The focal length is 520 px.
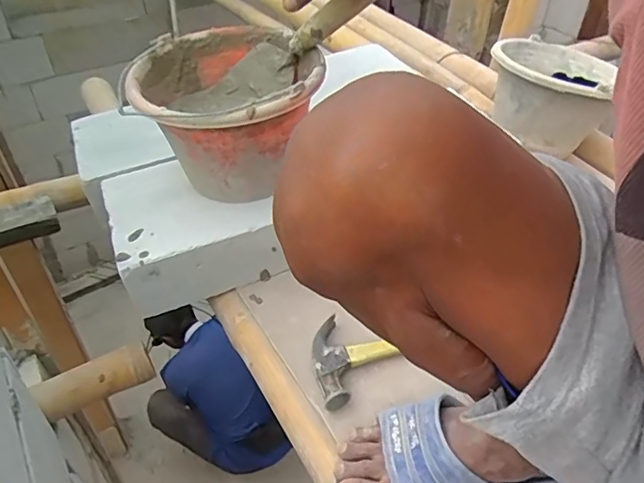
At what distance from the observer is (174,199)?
715 millimetres

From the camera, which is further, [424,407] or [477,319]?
[424,407]

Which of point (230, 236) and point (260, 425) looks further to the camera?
point (260, 425)

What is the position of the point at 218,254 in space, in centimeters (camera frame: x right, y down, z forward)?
(-13.4, 1.7, 66.8)

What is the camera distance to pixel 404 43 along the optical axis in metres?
1.295

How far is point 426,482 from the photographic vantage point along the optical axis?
0.479 metres

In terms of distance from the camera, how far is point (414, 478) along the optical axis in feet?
1.583

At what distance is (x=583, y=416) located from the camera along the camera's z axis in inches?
11.69

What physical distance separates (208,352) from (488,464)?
1562mm

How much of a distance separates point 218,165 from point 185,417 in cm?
151.0

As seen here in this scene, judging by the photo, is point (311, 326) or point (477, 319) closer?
point (477, 319)

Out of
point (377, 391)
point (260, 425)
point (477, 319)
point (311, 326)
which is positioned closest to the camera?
point (477, 319)

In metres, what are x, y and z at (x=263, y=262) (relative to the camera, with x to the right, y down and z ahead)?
(-0.080, 0.029, 0.711)

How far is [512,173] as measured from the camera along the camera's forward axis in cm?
24.3

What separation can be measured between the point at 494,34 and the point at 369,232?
5.107 feet

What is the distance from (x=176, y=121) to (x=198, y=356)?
1483 mm

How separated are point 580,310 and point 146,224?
0.541m

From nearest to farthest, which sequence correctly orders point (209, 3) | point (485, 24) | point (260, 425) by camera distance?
point (485, 24) → point (260, 425) → point (209, 3)

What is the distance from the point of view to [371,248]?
0.226 meters

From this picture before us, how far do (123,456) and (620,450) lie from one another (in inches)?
90.75

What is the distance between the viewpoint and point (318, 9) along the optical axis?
641mm

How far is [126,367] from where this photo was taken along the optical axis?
727mm

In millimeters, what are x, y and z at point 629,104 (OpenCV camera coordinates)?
(165, -73, 277)
